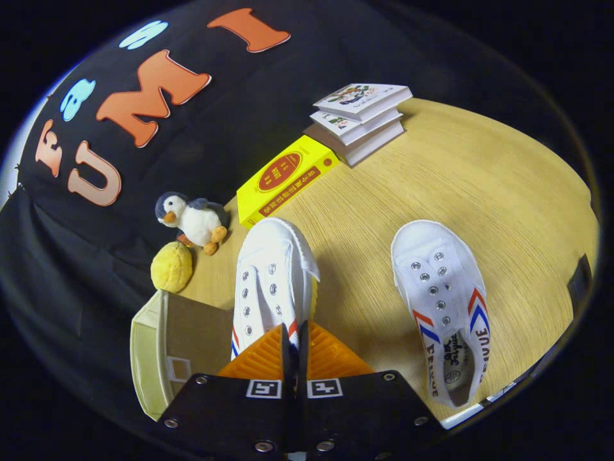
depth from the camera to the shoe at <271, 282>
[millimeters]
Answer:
151 millimeters.
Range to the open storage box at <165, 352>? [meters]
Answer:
0.149 meters.
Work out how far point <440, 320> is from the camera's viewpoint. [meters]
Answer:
0.138 meters.
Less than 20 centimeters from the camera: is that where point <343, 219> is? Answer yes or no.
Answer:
No.
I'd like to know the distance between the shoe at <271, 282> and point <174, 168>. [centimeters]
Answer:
69.9 centimeters.
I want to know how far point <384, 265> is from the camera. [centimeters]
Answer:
25.5 centimeters.
